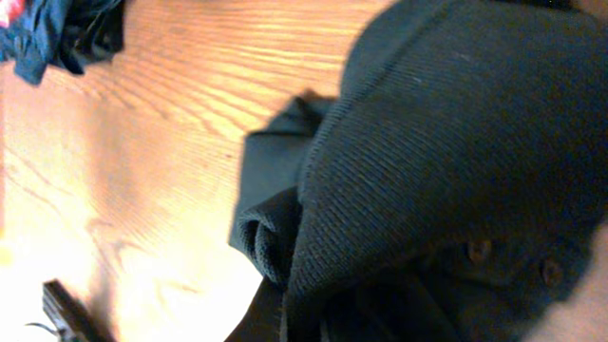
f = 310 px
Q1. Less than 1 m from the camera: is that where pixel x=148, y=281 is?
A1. Yes

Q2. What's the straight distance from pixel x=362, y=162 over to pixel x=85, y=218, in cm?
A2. Best guess: 57.9 cm.

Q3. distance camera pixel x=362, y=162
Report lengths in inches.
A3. Looks like 3.9 in.

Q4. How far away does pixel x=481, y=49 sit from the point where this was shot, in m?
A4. Approximately 0.122 m.

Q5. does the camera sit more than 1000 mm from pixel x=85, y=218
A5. No

